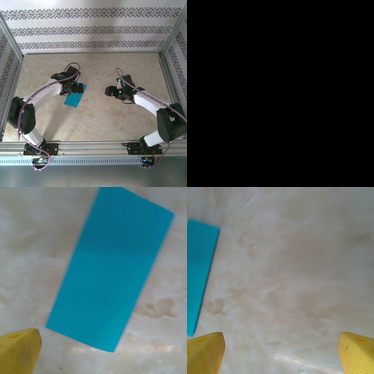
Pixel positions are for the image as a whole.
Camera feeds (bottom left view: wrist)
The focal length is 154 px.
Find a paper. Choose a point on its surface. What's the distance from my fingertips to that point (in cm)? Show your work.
Where the fingertips would meet: pixel (114, 337), depth ~ 9.4 cm
Paper: pixel (112, 268), depth ~ 19.4 cm
Ahead = object depth - fingertip depth = 19.4 - 9.4 = 10.0 cm
Right of the fingertips ~ -0.2 cm
Down from the fingertips ~ -5.0 cm
Distance = sqrt(ahead**2 + right**2 + down**2) = sqrt(10.0**2 + (-0.2)**2 + (-5.0)**2) = 11.2 cm
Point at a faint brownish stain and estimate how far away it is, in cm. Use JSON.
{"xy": [158, 308], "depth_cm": 20.6}
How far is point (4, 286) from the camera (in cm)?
18.3
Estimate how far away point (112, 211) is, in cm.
18.7
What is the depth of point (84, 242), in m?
0.187
